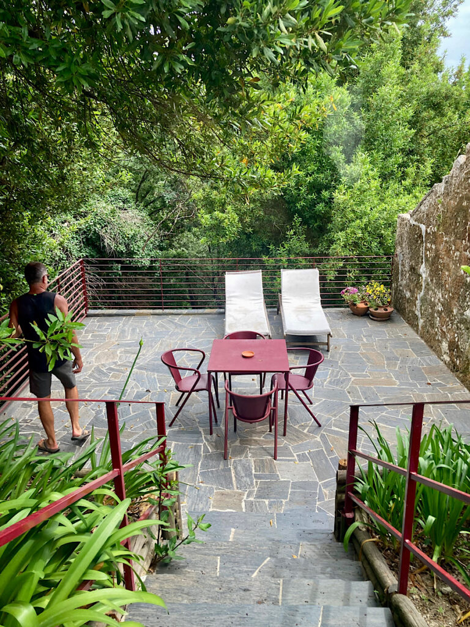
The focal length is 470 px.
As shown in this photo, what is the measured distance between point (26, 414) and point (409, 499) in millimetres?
4779

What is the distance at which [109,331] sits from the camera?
27.0ft

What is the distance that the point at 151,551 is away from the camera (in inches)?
109

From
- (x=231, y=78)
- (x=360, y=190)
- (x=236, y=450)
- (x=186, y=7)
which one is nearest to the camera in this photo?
(x=186, y=7)

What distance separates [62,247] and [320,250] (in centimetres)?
661

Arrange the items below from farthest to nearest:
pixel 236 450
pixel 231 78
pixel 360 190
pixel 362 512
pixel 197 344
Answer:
pixel 360 190 → pixel 197 344 → pixel 236 450 → pixel 362 512 → pixel 231 78

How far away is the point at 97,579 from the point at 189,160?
404cm

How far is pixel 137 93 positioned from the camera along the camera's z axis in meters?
3.73

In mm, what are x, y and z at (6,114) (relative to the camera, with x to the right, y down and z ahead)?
(-1920, -1668, 3930)

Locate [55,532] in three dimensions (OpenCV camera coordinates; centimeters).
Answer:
(-63, 77, 165)

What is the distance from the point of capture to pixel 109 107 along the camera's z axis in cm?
395

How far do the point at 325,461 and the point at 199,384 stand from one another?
166 cm

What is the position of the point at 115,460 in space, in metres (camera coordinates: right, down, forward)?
(-0.56, 0.69, 2.18)

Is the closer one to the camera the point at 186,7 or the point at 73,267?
the point at 186,7

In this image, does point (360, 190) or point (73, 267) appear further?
point (360, 190)

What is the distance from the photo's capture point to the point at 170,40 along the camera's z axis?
2436 mm

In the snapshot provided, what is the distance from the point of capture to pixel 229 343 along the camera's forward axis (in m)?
5.80

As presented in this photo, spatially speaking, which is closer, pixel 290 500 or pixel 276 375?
pixel 290 500

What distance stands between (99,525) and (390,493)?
74.0 inches

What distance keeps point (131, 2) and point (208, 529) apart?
3512 millimetres

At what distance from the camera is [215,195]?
11797 millimetres

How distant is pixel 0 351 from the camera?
5953mm

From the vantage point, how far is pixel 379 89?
12.4 meters
